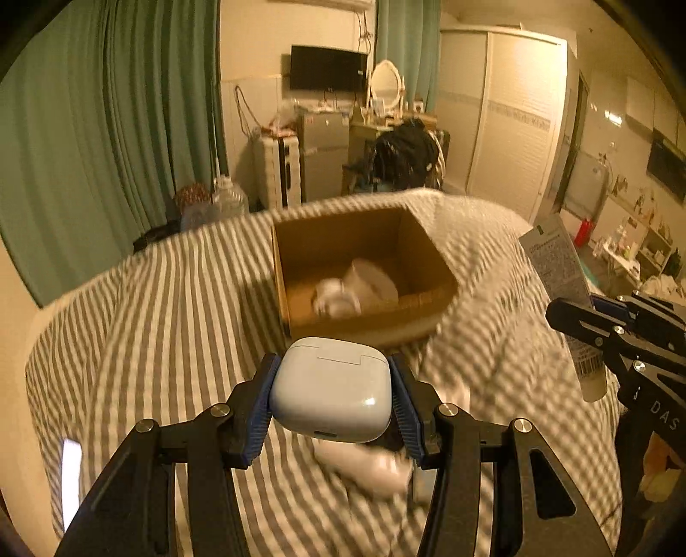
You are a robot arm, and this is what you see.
Pixel (434, 147) sits deeper in the scene than pixel (488, 479), by 1.1 m.
The range from the camera to pixel (281, 204) is 1.9 m.
The Euclidean distance from pixel (171, 160) to pixel (287, 166) measures 1.0 m.
Along the camera's viewing axis, pixel (287, 166) is 1.7 m out.
Pixel (171, 160) sits 1.6 m from the camera.
The picture puts pixel (379, 125) at a depth of 1.9 m.
